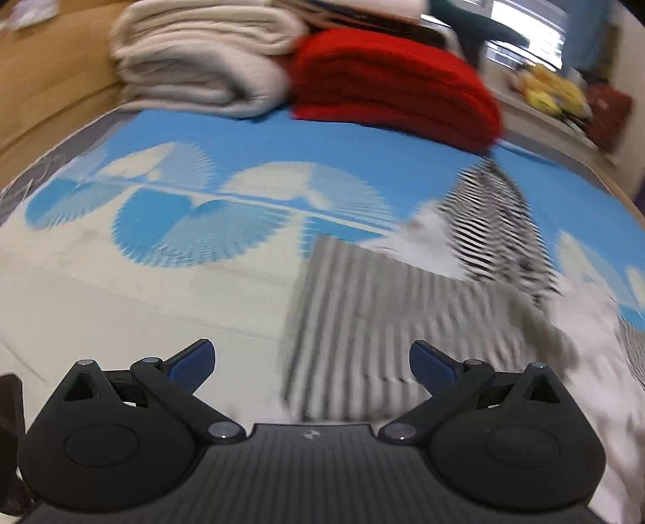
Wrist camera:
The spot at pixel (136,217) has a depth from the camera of 0.386 metres.
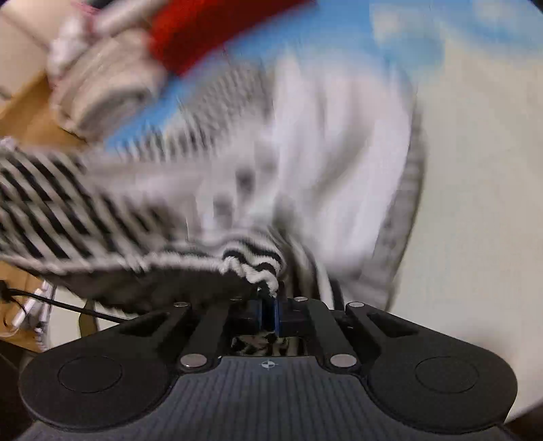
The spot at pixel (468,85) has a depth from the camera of 0.217 metres.
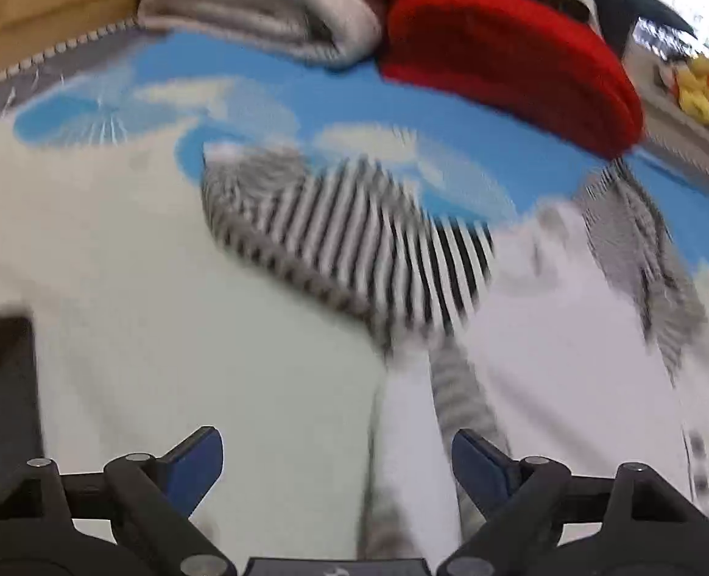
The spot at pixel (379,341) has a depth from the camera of 0.347 metres.
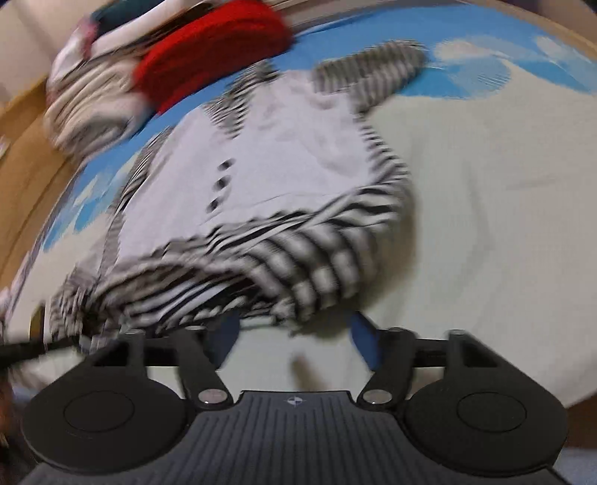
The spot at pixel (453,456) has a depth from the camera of 0.036 metres.
